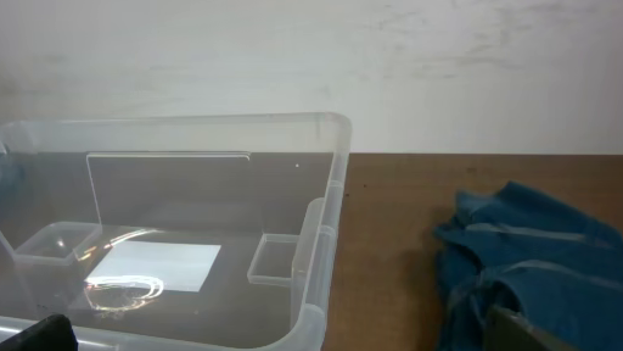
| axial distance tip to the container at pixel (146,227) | 33.9 centimeters |
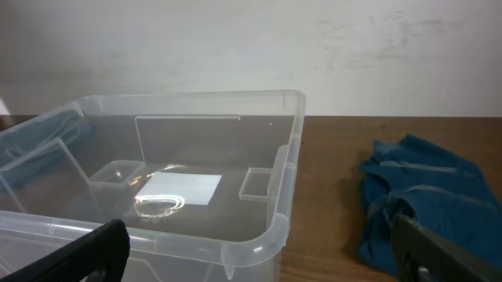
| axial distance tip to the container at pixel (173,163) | 33.9 centimeters |
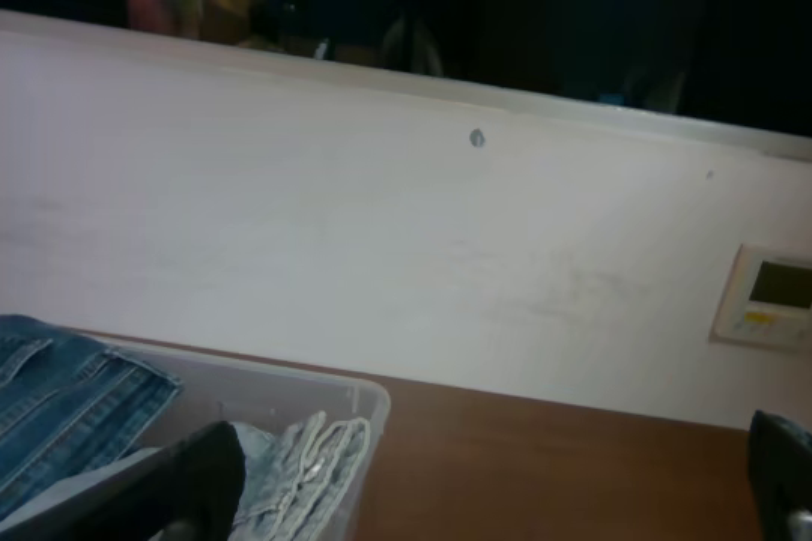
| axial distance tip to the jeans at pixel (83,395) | 20.9 centimeters |
